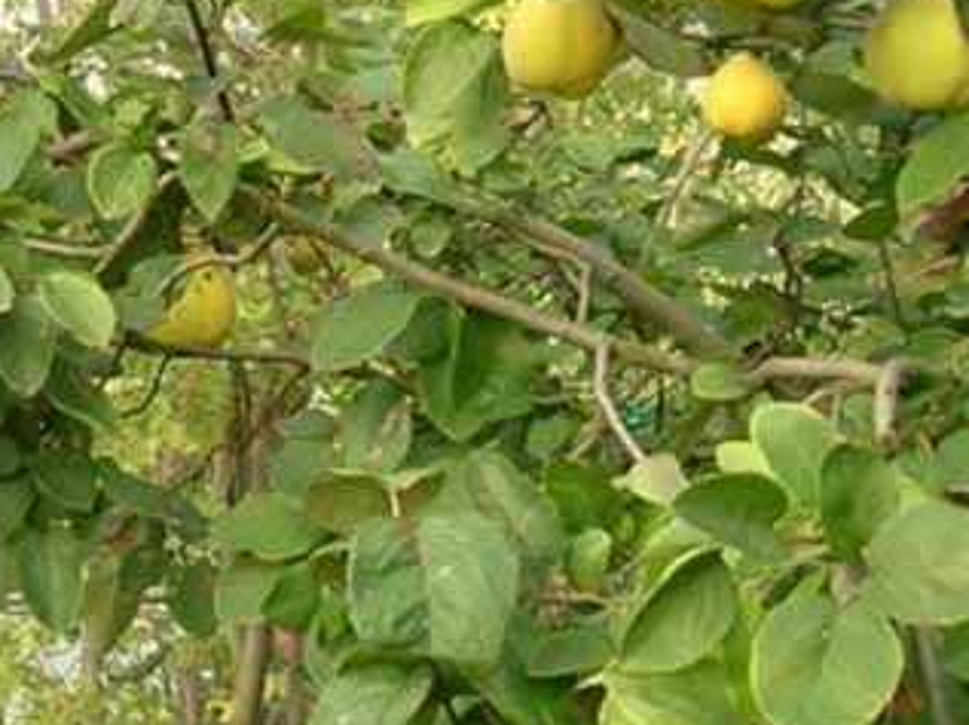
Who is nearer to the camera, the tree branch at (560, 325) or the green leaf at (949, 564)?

The green leaf.

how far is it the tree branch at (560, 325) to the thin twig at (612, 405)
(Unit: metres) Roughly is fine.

0.12 metres.

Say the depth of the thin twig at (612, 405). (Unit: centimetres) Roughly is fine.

211 centimetres.

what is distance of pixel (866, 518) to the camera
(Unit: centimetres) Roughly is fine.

158 centimetres.

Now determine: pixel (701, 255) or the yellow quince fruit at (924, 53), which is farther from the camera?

Pixel (701, 255).

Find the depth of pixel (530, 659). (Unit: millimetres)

1801 millimetres.

